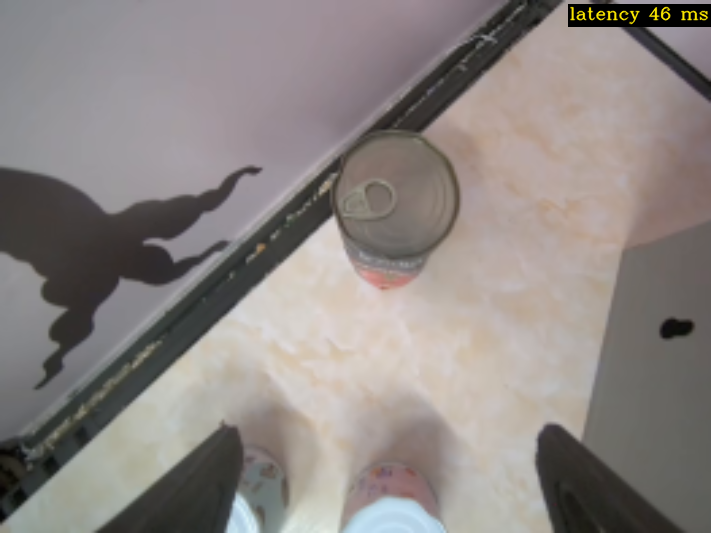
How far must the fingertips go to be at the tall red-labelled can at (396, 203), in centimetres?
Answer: 11.9
